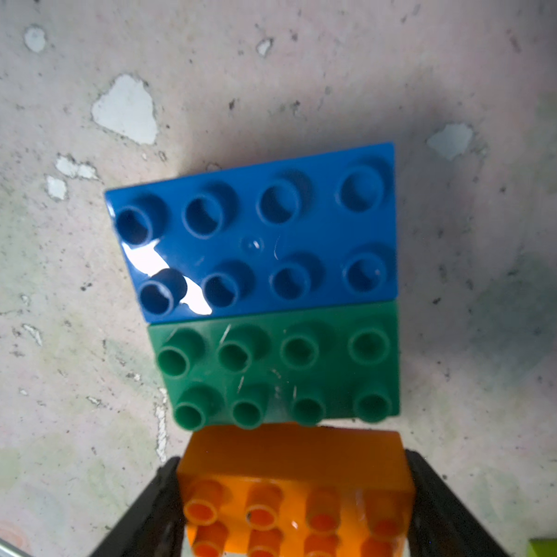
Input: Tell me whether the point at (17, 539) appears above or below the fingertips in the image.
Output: In the image, the point at (17, 539) is below the fingertips.
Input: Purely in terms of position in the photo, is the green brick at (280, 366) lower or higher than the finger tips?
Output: The green brick at (280, 366) is higher in the photo.
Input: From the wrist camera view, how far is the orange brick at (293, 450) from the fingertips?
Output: 1.3 centimeters away.
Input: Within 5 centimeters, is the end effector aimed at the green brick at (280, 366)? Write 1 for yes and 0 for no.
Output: 1
